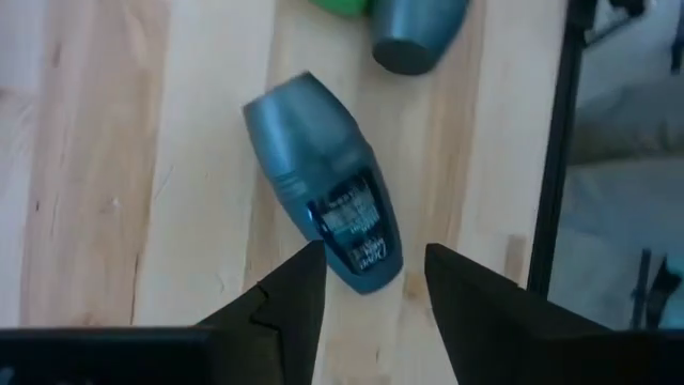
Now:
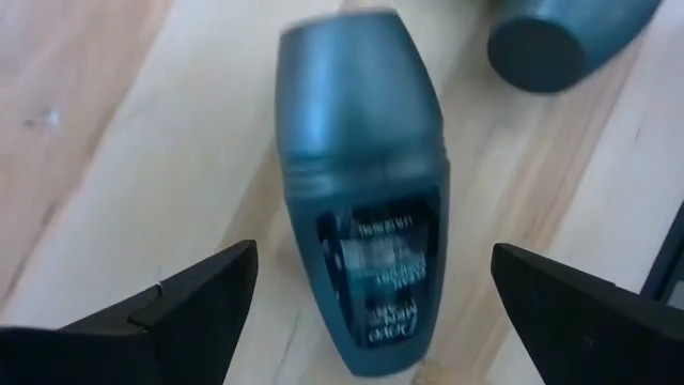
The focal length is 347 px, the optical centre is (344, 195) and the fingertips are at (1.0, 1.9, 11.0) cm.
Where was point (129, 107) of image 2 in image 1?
[159, 179]
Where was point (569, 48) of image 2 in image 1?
[419, 51]
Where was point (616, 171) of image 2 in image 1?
[498, 101]
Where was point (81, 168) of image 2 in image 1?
[144, 227]
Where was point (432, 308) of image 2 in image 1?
[393, 235]
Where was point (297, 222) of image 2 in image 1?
[292, 214]
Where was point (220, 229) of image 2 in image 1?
[244, 238]
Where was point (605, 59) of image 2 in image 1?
[444, 47]
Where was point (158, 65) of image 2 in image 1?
[166, 146]
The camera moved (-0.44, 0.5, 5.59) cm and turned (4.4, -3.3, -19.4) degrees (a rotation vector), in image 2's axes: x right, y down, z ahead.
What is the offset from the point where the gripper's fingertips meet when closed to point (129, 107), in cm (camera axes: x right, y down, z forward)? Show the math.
Same point in image 1: (159, 179)
Lens distortion: small
With the camera's turn undone = (159, 179) rotated by (-4.4, 3.3, 19.4) degrees = (196, 150)
Disparity in x = 196 − 129 = 67 px
Pixels from centre = 196 − 344 = -148 px
Depth = (focal length × move right − pixels from centre × move ahead) ÷ disparity = (347 × (-0.44) − (-148) × 5.59) ÷ 67 = (-152.68 − (-827.32)) ÷ 67 = 674.64 ÷ 67 = 10.1 cm
Right of the camera = (x − centre x) × depth ÷ focal length = (129 − 344) × 10.1 ÷ 347 = -6.3 cm
Down from the camera = (y − centre y) × depth ÷ focal length = (107 − 195) × 10.1 ÷ 347 = -2.6 cm
From the fingertips = (right, down, depth) − fingertips = (-6.3, -2.6, 10.1) − (1.0, 1.9, 11.0) = (-7.3, -4.5, -0.9) cm
Would closing now pinch that exact spot? no
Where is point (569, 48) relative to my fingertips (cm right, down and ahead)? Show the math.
Same point in image 1: (419, 51)
Lens distortion: small
With the camera's turn undone = (419, 51) rotated by (-4.4, 3.3, 19.4) degrees = (477, 114)
Disparity in x = 477 − 569 = -92 px
Pixels from centre = 477 − 344 = 133 px
Depth = (focal length × move right − pixels from centre × move ahead) ÷ disparity = (347 × (-0.44) − 133 × 5.59) ÷ (-92) = (-152.68 − 743.47) ÷ (-92) = -896.15 ÷ (-92) = 9.7 cm
Right of the camera = (x − centre x) × depth ÷ focal length = (569 − 344) × 9.7 ÷ 347 = 6.3 cm
Down from the camera = (y − centre y) × depth ÷ focal length = (48 − 195) × 9.7 ÷ 347 = -4.1 cm
From the fingertips = (right, down, depth) − fingertips = (6.3, -4.1, 9.7) − (1.0, 1.9, 11.0) = (5.3, -6.0, -1.3) cm
Would closing now pinch that exact spot? no
